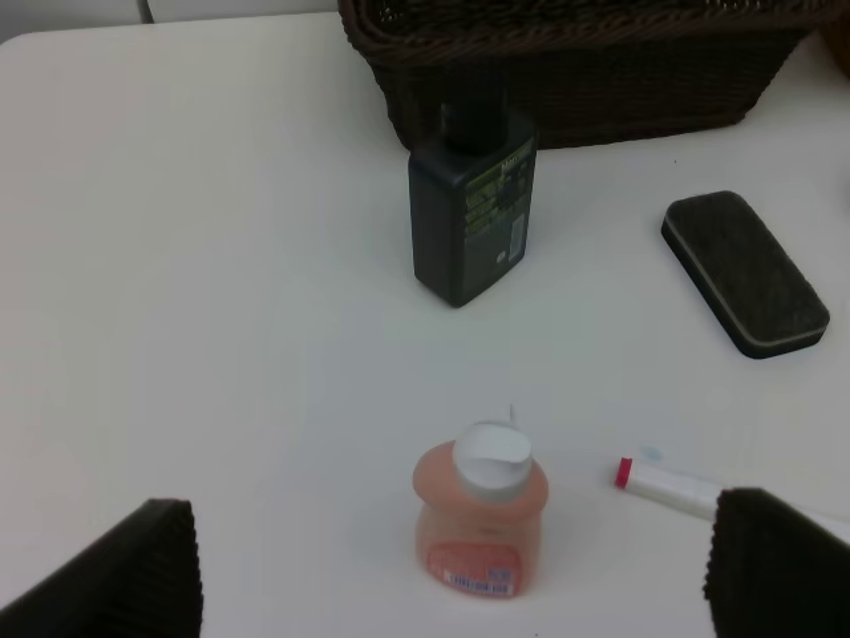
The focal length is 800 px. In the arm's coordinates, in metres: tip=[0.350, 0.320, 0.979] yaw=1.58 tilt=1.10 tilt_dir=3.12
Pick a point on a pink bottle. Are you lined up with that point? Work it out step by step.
Pink bottle: pixel (481, 520)
Going straight down, the gripper lands: below the picture
Offset right in the picture: about 0.024 m
Offset up in the picture: about 0.081 m
Picture right, in the arm's axes = (cos(yaw), sin(yaw)) = (cos(1.58), sin(1.58)) = (-0.009, 1.000)
Picture up, in the arm's axes = (-sin(yaw), cos(yaw)) = (-1.000, -0.009)
Move = offset right * picture right + offset up * picture up = 0.024 * (-0.009, 1.000) + 0.081 * (-1.000, -0.009) = (-0.081, 0.023) m
New position = tip + move = (0.350, 0.320) + (-0.081, 0.023) = (0.269, 0.343) m
Distance to move = sqrt((-0.081)^2 + 0.023^2) = 0.084 m
Lined up (within 0.02 m)? 0.084 >= 0.02, so no
